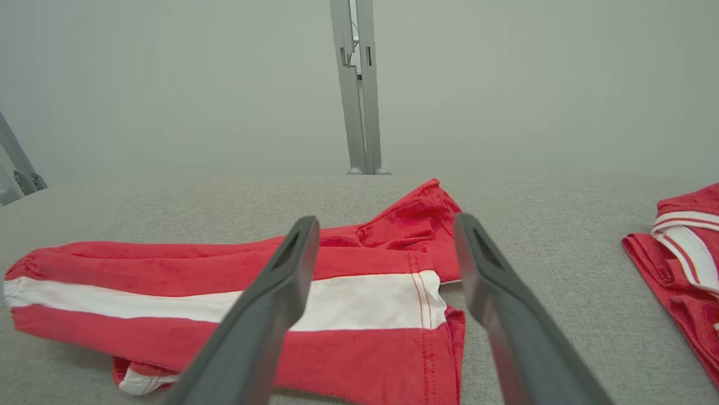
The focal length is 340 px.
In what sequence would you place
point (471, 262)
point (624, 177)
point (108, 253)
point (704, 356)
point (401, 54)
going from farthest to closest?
1. point (401, 54)
2. point (624, 177)
3. point (108, 253)
4. point (704, 356)
5. point (471, 262)

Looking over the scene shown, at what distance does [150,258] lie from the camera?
266 millimetres

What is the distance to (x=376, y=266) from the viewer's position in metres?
0.24

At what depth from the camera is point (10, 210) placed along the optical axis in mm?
495

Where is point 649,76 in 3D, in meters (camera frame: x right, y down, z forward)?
(0.535, -0.232, 0.582)

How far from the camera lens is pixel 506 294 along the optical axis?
0.08m

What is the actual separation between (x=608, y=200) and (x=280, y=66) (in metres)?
0.63

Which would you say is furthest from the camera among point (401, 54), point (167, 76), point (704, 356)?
point (167, 76)

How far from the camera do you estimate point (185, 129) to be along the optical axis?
835 millimetres

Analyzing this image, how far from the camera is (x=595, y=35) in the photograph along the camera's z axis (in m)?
0.57

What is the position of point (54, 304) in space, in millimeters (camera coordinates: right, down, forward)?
(-205, 69, 226)

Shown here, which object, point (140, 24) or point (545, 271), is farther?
point (140, 24)

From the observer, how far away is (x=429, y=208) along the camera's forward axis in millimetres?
320

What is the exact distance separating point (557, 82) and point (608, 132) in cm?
15.4

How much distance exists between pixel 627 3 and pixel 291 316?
2.457ft

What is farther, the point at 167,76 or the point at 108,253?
the point at 167,76

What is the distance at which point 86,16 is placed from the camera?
0.73m

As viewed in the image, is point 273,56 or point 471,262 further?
point 273,56

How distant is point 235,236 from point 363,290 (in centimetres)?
18.3

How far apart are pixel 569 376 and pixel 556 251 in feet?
0.91

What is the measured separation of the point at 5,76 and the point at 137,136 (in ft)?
1.27

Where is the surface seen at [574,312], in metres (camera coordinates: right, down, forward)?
(0.158, 0.082, 0.241)

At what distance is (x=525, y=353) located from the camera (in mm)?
64
